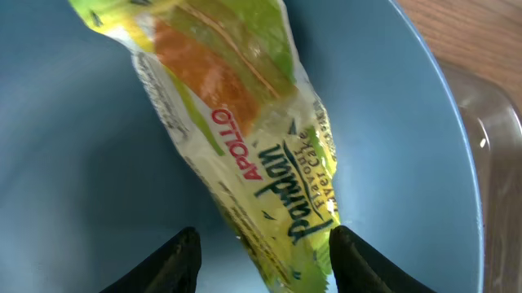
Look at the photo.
- Along the camera's axes (x forward, y left, z up), how many centimeters is the wrapper from the gripper's fingertips in x, in y, and in z? Make each value positive if it lies on that axis's positive side of the fingertips.
= (0.0, 0.8, 4.9)
